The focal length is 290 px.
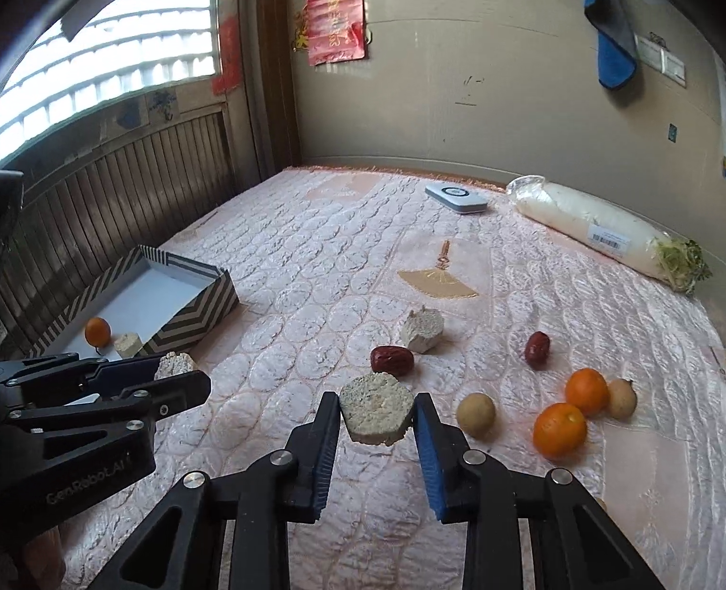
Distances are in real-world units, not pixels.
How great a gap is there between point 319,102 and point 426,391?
0.811m

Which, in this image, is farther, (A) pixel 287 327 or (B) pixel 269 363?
(A) pixel 287 327

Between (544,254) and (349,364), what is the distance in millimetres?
270

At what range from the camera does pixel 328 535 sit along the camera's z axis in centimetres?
10.8

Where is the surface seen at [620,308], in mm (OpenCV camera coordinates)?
(271, 5, 221)

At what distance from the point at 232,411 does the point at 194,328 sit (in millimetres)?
82

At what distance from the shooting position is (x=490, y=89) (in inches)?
20.45

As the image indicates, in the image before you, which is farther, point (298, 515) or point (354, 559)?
point (354, 559)

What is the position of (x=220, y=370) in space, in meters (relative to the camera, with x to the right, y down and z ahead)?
(-0.107, 0.054, 0.196)

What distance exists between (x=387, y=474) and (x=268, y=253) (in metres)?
0.268

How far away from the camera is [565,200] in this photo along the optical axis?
0.309 meters

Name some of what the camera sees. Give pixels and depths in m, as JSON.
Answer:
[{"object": "wrapped white radish", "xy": [602, 230], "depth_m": 0.279}]

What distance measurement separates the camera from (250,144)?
2.190 feet

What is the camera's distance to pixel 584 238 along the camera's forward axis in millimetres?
308

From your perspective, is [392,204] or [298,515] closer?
[298,515]

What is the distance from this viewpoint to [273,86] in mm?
624

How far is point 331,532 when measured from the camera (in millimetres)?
110

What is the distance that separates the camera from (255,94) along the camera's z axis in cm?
60.9
